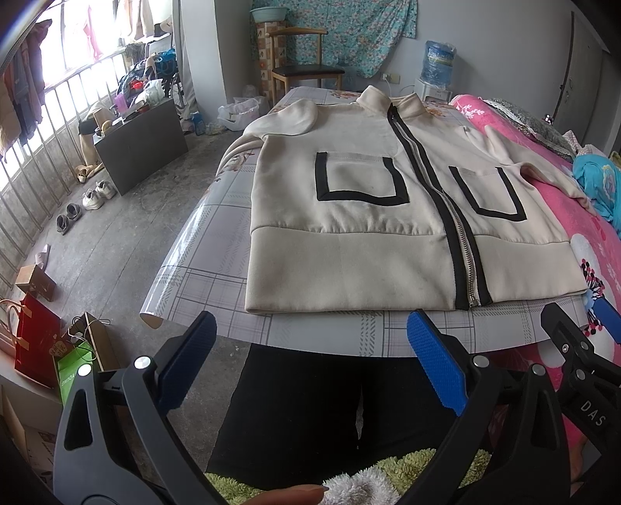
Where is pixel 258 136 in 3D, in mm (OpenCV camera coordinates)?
(-94, -196, 379)

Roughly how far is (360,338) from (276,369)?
0.337ft

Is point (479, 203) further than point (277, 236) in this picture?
Yes

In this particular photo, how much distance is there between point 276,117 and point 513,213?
1.658 feet

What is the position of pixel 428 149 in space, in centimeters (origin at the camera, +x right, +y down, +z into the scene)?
(22.6, -19.1, 39.4)

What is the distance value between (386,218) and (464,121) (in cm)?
58.6

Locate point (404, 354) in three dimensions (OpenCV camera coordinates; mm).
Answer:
(81, 93, 182)

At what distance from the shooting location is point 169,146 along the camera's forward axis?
123.5 cm

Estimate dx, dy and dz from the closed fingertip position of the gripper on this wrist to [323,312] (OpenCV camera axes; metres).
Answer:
(0.011, 0.024, 0.079)

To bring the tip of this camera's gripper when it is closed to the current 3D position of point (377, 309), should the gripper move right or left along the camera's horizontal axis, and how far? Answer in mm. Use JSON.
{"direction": "right", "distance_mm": 58}

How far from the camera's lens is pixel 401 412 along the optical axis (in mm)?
196

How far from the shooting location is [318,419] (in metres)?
0.199

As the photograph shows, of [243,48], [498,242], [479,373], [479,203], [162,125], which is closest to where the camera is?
[479,373]

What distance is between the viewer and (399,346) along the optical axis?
187mm

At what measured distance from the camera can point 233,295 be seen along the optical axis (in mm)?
218

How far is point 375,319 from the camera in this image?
0.205 metres

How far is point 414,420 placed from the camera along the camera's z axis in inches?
7.16

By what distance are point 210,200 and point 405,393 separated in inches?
13.42

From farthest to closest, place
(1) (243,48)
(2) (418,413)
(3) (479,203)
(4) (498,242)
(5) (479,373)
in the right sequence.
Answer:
(1) (243,48)
(3) (479,203)
(4) (498,242)
(2) (418,413)
(5) (479,373)

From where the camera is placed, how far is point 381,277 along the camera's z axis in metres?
0.223

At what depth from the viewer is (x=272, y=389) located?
8.54 inches

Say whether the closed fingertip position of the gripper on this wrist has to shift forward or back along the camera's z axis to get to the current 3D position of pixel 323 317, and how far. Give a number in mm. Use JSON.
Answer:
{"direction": "forward", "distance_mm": 76}

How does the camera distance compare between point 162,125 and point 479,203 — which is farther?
point 162,125

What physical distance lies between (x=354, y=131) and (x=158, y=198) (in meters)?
1.139

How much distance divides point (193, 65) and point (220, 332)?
1.949 m

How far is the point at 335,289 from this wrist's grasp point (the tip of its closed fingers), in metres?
0.084

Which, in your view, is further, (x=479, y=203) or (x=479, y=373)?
(x=479, y=203)
